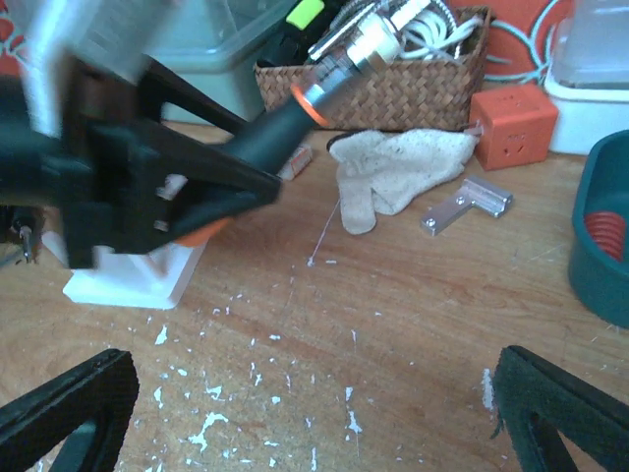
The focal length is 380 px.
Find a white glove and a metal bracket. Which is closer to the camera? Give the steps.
White glove: at (383, 171), depth ≈ 39.1 cm
Metal bracket: at (479, 194), depth ≈ 35.2 cm
Depths: 35.2 < 39.1
Answer: metal bracket
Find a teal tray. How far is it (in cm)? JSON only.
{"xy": [600, 279], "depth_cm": 23.9}
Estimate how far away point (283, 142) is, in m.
0.198
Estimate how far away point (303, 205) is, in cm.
40.7
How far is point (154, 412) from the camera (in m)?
0.277
